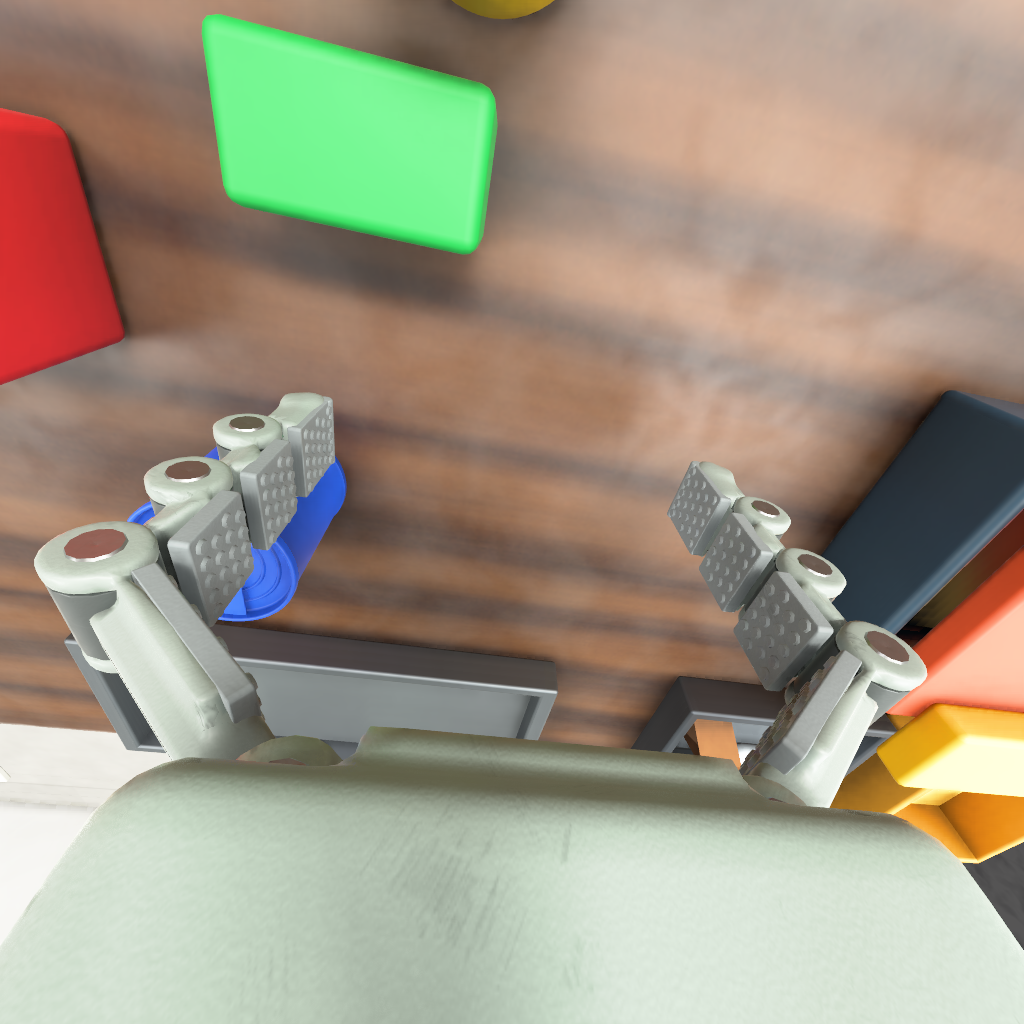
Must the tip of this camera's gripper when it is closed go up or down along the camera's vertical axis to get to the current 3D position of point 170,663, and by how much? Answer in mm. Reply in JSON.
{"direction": "down", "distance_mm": 38}

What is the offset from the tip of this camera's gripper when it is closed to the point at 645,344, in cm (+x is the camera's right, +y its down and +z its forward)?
(4.9, -4.5, 1.8)

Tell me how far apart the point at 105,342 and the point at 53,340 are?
2.0 cm

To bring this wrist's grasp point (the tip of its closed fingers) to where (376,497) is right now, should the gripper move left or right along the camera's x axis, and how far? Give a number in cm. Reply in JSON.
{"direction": "left", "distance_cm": 6.3}

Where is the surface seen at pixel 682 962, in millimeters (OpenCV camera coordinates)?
(13, 33, 33)

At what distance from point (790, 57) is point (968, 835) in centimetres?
54.0

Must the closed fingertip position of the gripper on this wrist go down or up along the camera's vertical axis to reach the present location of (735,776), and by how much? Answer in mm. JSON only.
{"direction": "down", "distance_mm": 48}

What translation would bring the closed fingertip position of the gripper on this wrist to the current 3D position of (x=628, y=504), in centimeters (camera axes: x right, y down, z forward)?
(5.4, 1.4, 5.9)

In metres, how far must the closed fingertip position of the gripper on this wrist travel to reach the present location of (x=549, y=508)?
0.064

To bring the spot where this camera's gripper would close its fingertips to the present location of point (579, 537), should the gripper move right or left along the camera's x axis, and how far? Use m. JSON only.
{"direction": "right", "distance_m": 0.032}

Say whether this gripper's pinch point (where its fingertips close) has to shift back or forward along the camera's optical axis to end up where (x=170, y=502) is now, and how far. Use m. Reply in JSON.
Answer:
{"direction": "back", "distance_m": 0.063}

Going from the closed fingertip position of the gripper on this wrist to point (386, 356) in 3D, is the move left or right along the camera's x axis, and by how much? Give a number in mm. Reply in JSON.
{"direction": "left", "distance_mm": 48}

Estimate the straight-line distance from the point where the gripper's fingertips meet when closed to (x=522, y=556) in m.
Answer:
0.087

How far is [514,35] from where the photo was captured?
12.0cm

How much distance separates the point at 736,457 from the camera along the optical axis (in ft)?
0.637

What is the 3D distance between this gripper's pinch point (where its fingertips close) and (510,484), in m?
0.052

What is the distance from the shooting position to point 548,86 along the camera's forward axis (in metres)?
0.126

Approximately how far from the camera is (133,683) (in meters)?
0.063

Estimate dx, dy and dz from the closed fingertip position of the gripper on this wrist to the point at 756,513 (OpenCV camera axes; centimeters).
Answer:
(6.8, 1.8, -2.4)

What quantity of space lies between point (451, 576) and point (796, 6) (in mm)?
229
